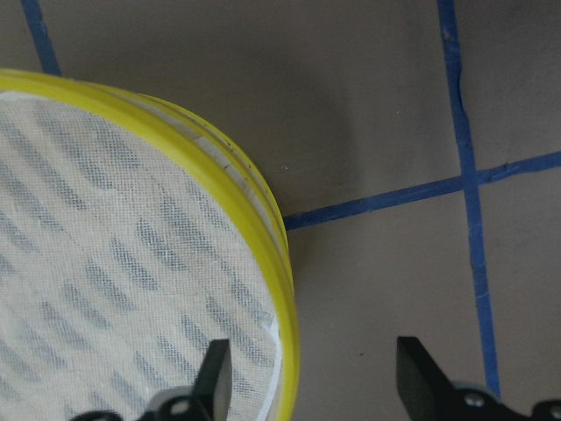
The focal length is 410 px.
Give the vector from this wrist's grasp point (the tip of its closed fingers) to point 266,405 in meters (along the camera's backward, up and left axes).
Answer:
(-0.038, -0.037, 0.020)

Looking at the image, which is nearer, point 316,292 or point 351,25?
point 351,25

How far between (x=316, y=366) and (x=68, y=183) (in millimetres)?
210

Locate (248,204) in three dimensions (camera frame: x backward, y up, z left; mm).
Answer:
(-150, 2, 12)

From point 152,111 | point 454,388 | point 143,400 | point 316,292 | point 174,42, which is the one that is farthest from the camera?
point 316,292

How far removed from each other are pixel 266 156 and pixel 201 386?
0.543 ft

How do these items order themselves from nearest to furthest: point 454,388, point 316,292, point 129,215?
point 454,388 → point 129,215 → point 316,292

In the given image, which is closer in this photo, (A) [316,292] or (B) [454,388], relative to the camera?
(B) [454,388]

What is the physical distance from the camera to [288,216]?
0.272m

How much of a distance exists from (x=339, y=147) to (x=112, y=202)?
0.473 feet

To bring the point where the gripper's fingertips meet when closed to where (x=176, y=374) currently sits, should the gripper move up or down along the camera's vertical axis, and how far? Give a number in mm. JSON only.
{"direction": "down", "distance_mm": 23}

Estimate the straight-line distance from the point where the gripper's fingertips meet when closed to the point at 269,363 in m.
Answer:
0.043

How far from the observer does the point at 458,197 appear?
0.272 m

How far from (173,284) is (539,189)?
24.3cm

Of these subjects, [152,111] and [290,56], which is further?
[290,56]

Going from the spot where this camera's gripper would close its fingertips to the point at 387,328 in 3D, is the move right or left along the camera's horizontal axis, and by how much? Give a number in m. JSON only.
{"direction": "right", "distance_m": 0.063}

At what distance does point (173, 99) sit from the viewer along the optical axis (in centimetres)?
25.4

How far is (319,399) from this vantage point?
0.999 ft

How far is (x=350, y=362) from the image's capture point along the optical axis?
11.74 inches

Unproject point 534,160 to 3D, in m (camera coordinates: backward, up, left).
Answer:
(-0.268, 0.033, -0.166)

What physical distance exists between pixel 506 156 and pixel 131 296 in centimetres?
24.3

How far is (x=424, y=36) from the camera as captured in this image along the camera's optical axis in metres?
0.249

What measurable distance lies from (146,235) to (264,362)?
0.082 m

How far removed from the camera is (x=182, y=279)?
0.618ft

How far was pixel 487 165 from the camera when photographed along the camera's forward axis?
0.268 metres

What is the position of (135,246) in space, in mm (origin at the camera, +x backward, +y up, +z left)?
(-185, -16, 66)

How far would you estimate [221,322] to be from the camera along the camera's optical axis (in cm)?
19.3
